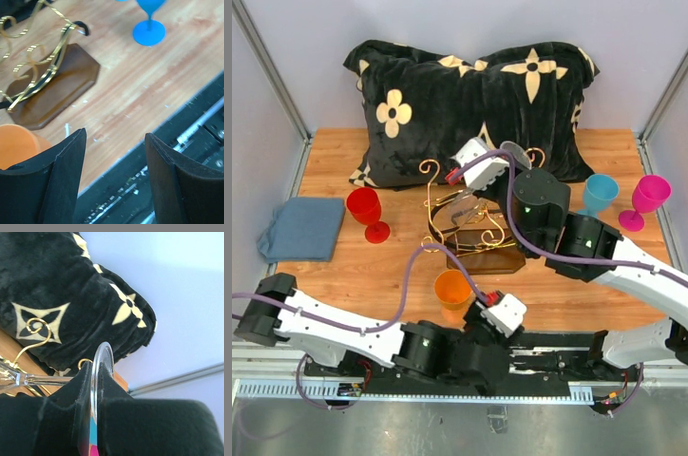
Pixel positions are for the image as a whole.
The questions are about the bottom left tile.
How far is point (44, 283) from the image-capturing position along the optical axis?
0.41m

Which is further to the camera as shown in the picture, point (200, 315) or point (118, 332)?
point (200, 315)

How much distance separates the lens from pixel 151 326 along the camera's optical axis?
24.37 inches

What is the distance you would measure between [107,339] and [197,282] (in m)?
0.34

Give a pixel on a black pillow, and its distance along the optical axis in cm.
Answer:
[49, 292], 41.2 cm

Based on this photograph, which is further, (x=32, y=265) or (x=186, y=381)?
(x=186, y=381)

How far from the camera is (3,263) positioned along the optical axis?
14.85 inches

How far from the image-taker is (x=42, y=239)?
395 mm

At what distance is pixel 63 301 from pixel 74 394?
38.0cm

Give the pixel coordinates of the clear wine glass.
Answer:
[104, 365]

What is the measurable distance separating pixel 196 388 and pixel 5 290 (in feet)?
2.44

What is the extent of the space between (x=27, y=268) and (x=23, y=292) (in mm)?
54

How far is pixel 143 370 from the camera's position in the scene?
85.8 cm

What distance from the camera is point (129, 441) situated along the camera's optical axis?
29 mm

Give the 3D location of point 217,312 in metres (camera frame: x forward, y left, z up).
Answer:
(0.619, -0.353, 0.104)

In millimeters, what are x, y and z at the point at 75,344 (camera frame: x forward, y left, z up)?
(471, 96, -2)

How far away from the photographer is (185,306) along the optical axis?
2.059 feet

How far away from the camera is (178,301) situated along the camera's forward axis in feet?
2.04

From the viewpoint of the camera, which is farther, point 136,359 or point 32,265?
point 136,359
